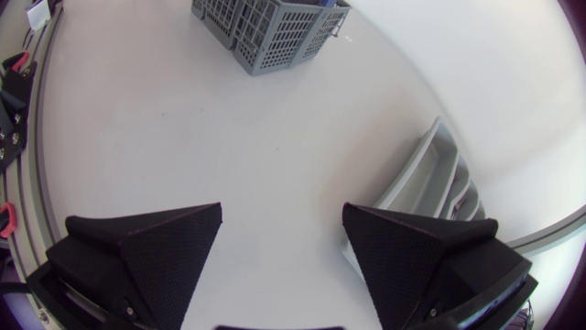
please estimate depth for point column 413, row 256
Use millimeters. Depth: 49mm.
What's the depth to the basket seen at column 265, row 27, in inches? Around 7.5in.
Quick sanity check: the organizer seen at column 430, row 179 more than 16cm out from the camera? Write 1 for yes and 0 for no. 1
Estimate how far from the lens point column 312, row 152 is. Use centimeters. Close to 25.3cm.
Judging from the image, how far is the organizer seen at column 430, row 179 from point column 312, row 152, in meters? Roughly 0.255m in a straight line.
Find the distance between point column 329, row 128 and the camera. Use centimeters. The camera is 28.0cm from point column 329, row 128.
